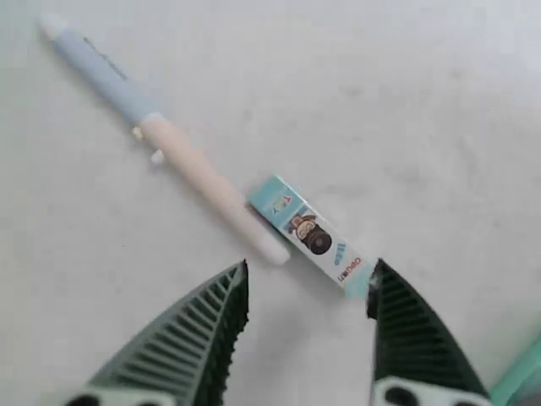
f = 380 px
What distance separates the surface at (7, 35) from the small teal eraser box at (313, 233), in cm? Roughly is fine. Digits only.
16
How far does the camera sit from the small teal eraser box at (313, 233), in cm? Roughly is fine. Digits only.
16
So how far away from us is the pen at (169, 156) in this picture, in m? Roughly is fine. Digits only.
0.17
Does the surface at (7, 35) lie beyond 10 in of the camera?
No.
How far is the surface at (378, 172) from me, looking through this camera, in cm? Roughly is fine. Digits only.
17
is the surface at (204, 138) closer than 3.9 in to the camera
No.
